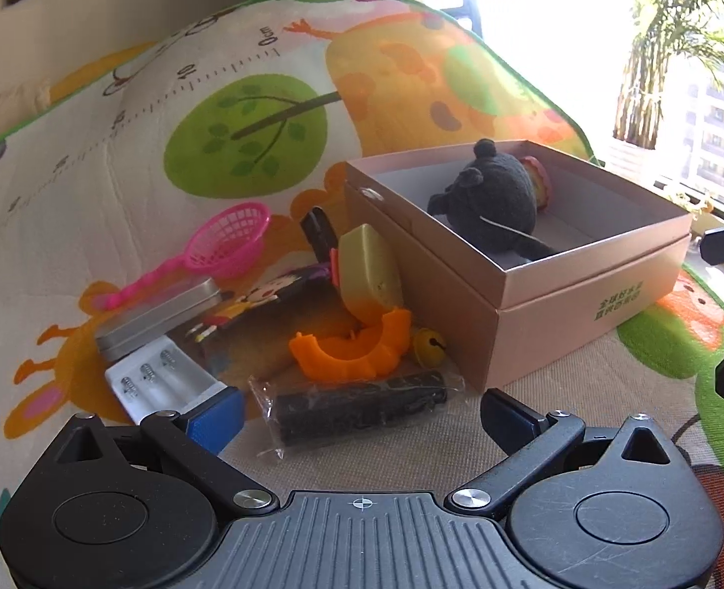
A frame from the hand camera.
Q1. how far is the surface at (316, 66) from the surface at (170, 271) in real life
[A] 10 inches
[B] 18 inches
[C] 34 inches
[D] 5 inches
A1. [A] 10 inches

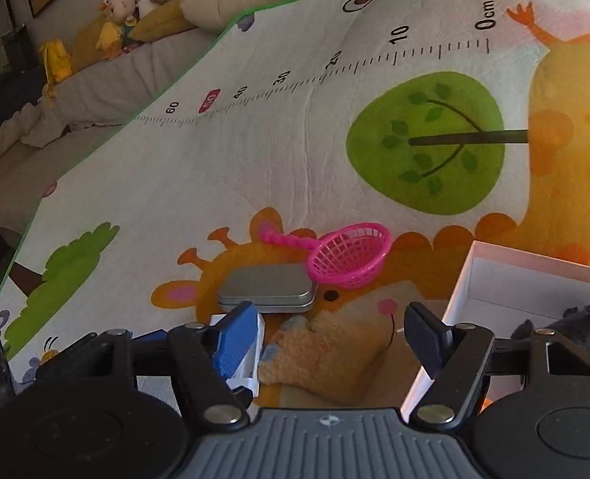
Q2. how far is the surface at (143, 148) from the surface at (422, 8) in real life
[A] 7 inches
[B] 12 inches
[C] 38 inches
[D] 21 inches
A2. [D] 21 inches

